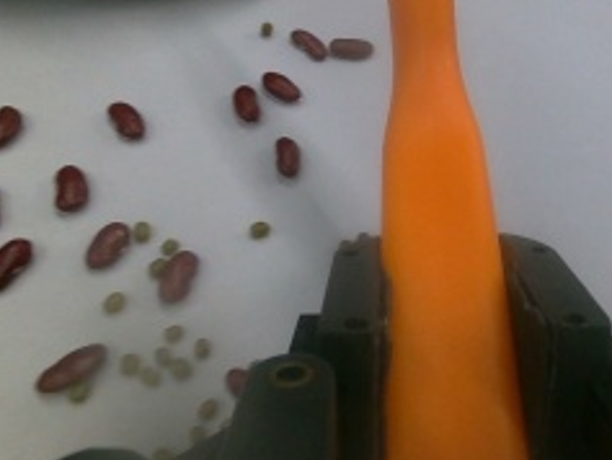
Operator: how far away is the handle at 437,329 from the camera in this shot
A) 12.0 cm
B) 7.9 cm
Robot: B
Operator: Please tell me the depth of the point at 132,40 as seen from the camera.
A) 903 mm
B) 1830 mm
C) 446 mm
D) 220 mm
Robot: D
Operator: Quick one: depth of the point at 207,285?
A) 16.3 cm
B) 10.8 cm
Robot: A
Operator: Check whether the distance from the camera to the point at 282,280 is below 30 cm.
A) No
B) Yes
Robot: B
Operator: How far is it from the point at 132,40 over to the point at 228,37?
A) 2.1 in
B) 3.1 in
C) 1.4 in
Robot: C
